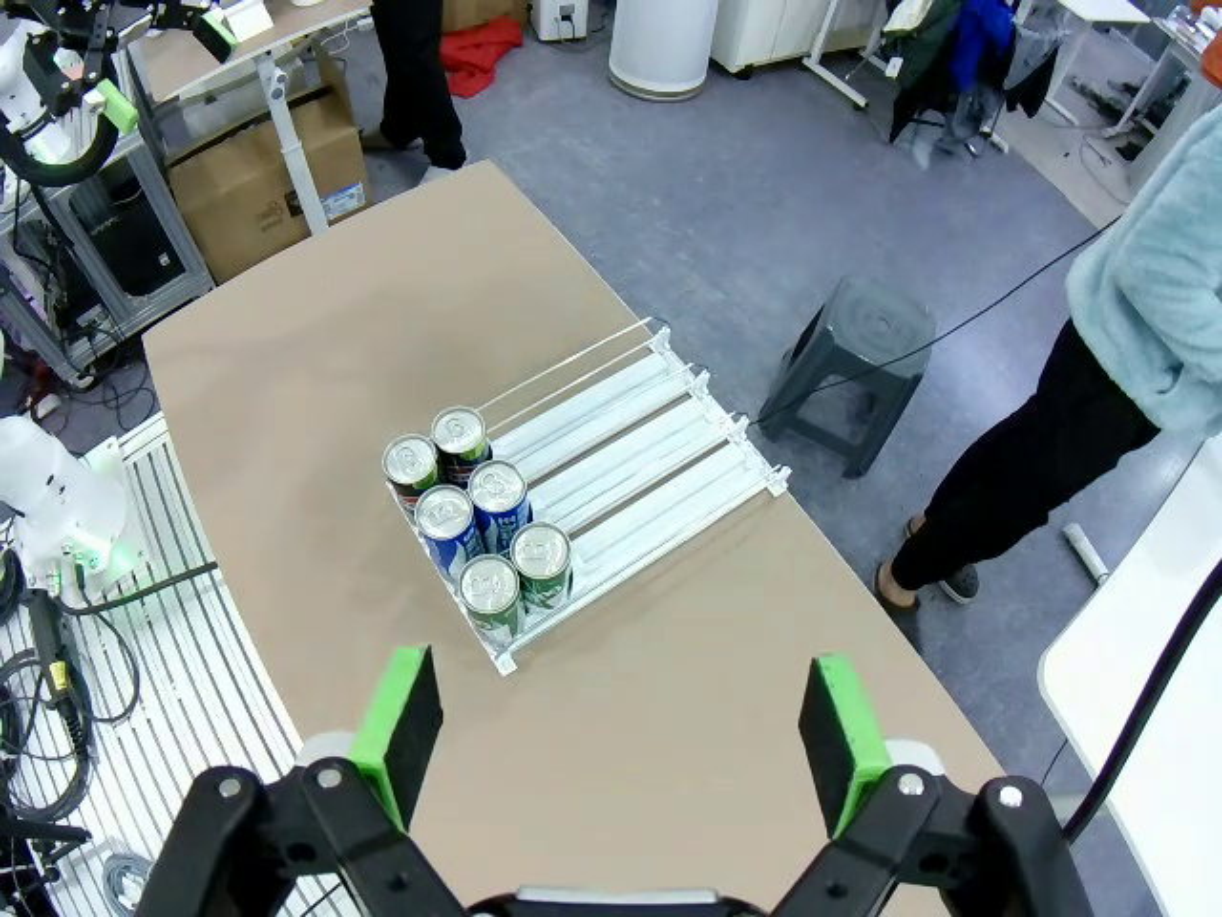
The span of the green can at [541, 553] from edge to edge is 45 millimeters.
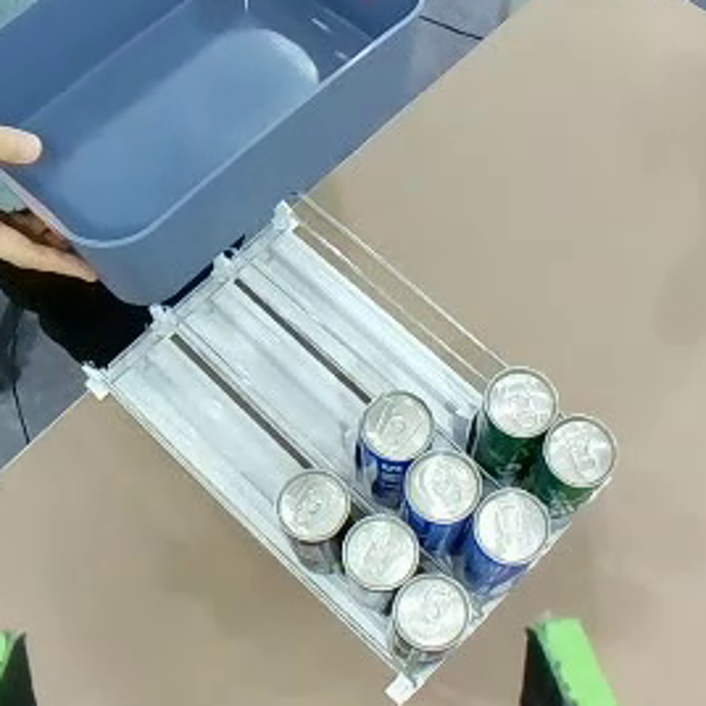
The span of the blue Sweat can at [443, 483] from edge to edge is 47 millimeters.
